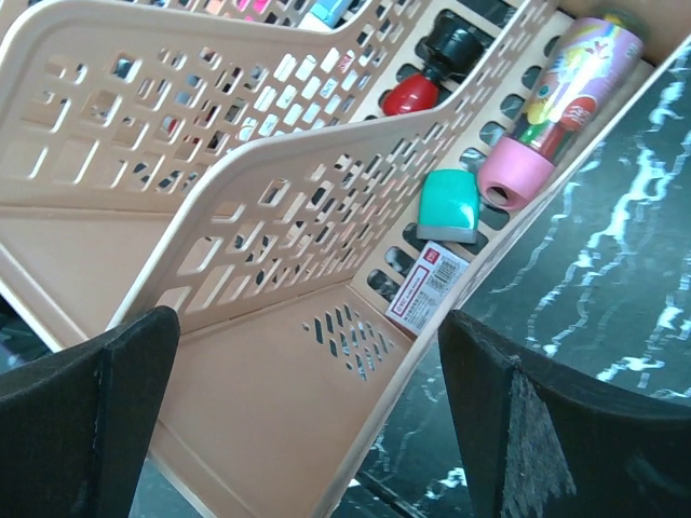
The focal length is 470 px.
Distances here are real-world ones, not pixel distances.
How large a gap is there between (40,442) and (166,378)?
6.2 centimetres

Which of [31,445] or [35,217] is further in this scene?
[35,217]

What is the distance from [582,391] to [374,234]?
26.4 centimetres

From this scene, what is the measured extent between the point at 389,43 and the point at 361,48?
0.117 ft

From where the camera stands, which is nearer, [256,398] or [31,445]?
[31,445]

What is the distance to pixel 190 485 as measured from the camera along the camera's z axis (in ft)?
0.427

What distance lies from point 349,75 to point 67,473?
0.309 metres

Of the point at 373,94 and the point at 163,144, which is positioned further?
the point at 373,94

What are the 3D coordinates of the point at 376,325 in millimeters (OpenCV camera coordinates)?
(22, 48, 339)

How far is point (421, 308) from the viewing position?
0.361 metres

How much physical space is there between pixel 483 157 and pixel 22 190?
11.39 inches

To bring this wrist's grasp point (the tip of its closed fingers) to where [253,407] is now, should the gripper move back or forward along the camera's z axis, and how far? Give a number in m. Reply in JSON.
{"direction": "forward", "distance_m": 0.026}

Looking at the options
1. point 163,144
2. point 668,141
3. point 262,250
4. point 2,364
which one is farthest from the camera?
point 2,364

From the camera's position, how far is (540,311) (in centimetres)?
35.3

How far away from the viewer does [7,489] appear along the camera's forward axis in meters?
0.068

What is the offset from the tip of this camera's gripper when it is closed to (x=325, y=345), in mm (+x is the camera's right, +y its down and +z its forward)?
(2, 28, 107)

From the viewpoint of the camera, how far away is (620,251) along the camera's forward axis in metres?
0.335

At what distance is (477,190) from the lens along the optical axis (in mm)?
336

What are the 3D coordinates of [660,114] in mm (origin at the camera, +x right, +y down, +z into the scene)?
(214, -98, 324)

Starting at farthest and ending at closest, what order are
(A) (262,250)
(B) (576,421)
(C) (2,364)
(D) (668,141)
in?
(C) (2,364) → (D) (668,141) → (A) (262,250) → (B) (576,421)

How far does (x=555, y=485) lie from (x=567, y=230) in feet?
0.996

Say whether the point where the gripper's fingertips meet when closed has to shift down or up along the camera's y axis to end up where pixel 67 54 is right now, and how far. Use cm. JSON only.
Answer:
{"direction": "up", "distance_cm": 9.6}

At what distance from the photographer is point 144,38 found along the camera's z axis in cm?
19.1

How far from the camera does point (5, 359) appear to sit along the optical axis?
53.0 centimetres

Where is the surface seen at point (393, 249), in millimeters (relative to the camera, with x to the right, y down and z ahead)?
(37, -7, 370)

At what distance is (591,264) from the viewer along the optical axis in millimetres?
341

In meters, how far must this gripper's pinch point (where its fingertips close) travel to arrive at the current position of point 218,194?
0.047
